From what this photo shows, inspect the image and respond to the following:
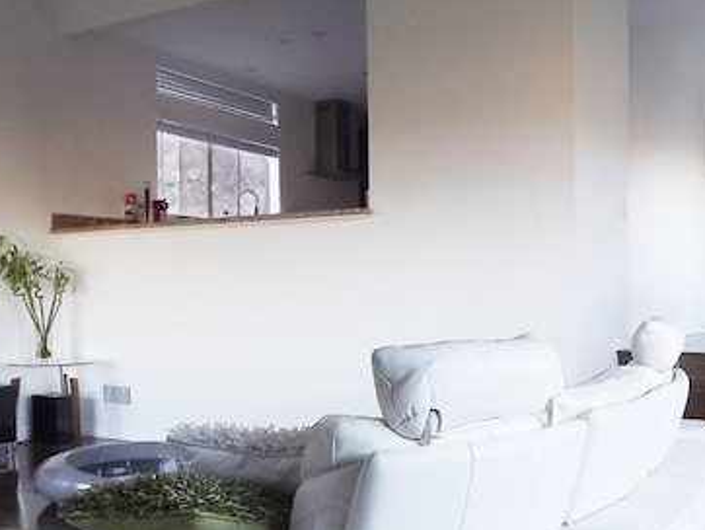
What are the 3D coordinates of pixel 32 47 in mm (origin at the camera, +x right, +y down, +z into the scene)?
(-2328, -1570, 6722)

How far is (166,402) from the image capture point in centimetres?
621

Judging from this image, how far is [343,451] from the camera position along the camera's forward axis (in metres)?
1.67

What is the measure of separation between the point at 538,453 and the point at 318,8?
5.50 metres

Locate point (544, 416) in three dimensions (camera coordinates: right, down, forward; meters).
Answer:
(0.45, 0.36, 2.04)

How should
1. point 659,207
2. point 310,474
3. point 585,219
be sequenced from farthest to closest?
point 659,207
point 585,219
point 310,474

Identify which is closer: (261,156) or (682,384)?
(682,384)

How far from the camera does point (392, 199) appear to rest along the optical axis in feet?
17.1

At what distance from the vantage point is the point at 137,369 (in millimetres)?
6364

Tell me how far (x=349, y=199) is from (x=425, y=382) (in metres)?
8.53

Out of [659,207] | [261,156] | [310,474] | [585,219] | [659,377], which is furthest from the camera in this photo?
[261,156]

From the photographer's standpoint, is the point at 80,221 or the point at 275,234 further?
the point at 80,221

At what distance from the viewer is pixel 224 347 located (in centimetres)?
591

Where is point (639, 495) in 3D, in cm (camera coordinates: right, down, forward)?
(84, 67, 248)

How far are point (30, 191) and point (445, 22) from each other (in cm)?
337

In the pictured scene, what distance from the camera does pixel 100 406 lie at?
6.59 metres

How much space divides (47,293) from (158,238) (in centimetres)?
105

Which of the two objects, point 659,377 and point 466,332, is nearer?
point 659,377

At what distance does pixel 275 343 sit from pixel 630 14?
11.2ft

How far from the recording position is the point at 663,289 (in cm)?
666

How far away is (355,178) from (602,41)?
16.3 feet

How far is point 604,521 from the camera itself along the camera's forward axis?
2254mm

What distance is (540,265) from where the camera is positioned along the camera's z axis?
466cm
